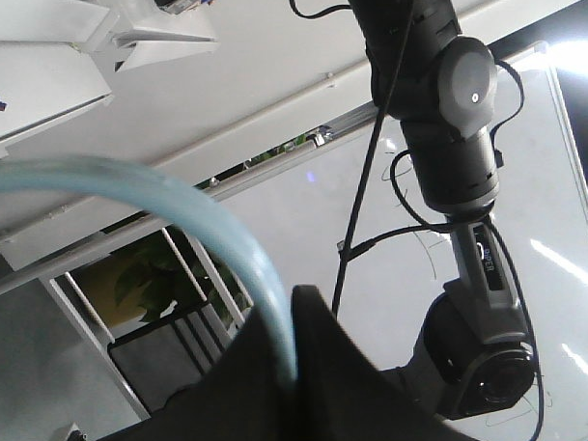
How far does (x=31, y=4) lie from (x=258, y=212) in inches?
34.74

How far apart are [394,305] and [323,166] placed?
0.40 m

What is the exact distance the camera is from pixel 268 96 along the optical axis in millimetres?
1287

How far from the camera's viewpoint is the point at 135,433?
0.06m

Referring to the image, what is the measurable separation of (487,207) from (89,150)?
1.17 metres

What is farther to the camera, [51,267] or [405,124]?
[51,267]

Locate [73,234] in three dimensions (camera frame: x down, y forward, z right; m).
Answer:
(0.043, 1.424, -0.655)

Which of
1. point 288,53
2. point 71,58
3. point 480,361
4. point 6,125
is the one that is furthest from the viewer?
point 288,53

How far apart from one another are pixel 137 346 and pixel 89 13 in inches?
41.39

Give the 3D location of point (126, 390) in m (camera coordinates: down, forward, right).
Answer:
(0.445, 1.279, -0.439)

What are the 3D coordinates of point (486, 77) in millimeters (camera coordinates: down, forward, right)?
(-98, 327, 131)

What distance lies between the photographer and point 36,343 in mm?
1682

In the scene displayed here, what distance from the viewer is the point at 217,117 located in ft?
4.25

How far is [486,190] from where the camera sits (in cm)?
36.7

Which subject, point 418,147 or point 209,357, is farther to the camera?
point 209,357

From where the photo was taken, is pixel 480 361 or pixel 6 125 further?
pixel 6 125

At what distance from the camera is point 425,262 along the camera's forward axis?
1.17 meters

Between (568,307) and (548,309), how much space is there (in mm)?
49

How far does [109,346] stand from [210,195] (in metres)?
0.47

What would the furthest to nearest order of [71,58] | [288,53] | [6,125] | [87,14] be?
[288,53]
[71,58]
[6,125]
[87,14]

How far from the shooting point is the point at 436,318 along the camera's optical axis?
452mm

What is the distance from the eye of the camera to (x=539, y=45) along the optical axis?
1.01 metres

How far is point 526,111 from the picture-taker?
1058 millimetres
